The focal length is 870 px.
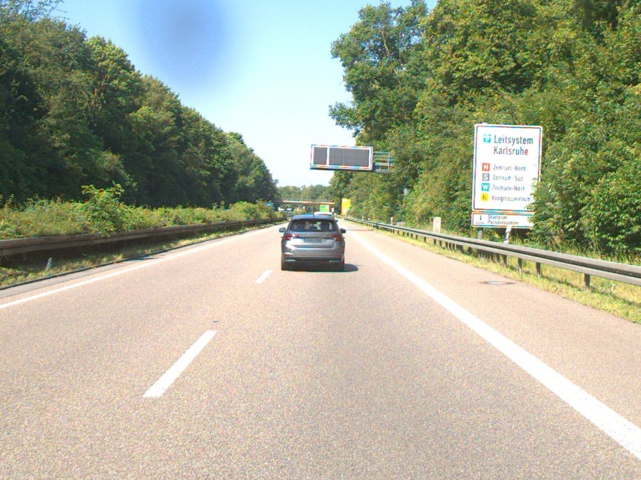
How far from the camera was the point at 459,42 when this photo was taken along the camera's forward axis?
55523 mm

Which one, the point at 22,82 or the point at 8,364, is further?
the point at 22,82

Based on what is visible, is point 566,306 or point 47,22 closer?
point 566,306

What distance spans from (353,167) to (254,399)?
71875 mm

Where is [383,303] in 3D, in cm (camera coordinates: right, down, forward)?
(107, 103, 1479)

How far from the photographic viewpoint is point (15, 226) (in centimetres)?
1955

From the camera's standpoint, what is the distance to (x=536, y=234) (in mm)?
30879

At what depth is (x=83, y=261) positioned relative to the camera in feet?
74.9

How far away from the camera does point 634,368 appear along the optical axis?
8.73 meters

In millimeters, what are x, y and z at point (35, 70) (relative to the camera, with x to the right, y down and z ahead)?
(-24865, -14119, 76416)

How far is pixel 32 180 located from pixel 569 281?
6010 cm

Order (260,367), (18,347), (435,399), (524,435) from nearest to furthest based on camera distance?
1. (524,435)
2. (435,399)
3. (260,367)
4. (18,347)

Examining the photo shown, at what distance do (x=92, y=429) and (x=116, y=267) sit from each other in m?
17.3

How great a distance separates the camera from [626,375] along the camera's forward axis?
840cm

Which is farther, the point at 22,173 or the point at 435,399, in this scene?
the point at 22,173

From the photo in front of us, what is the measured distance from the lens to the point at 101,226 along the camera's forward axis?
26.4 meters

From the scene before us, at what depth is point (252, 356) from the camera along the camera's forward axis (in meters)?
9.21

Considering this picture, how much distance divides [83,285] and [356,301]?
5802 millimetres

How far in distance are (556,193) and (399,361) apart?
1594 centimetres

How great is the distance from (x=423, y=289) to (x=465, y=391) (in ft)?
33.0

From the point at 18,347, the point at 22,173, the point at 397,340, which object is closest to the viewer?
the point at 18,347

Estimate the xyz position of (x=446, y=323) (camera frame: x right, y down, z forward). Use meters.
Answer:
(1.76, 1.12, 12.15)

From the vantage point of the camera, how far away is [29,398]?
23.4 feet
